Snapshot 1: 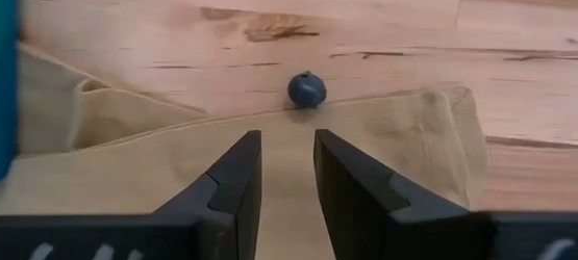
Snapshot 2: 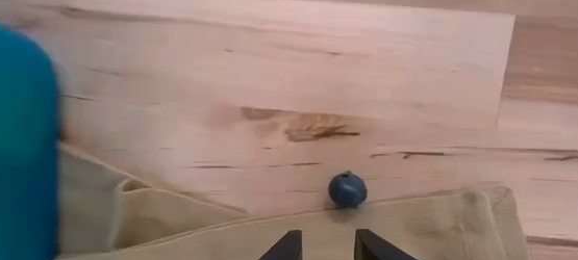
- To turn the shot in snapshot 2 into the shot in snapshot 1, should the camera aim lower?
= yes
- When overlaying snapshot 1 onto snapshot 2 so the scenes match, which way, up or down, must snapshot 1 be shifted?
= down
